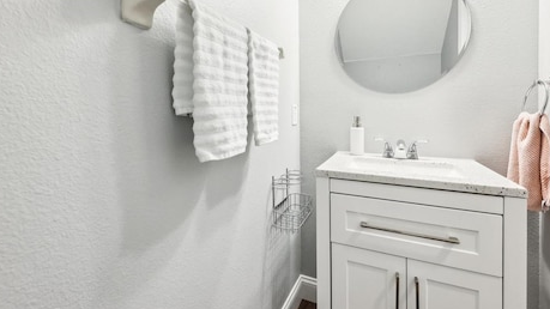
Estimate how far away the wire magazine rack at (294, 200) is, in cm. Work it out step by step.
Edges: (292, 169), (292, 232)
Physical span ≈ 31.6 cm
Span in pixels = 232 - 169 = 63 px
Focal length ≈ 280 px
Distance from the camera = focal length · physical span / span in pixels = 280 · 31.6 / 63 = 140.4 cm
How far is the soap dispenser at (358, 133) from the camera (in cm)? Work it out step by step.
Edges: (357, 115), (357, 154)
Physical span ≈ 19.3 cm
Span in pixels = 154 - 115 = 39 px
Distance from the camera = focal length · physical span / span in pixels = 280 · 19.3 / 39 = 138.6 cm
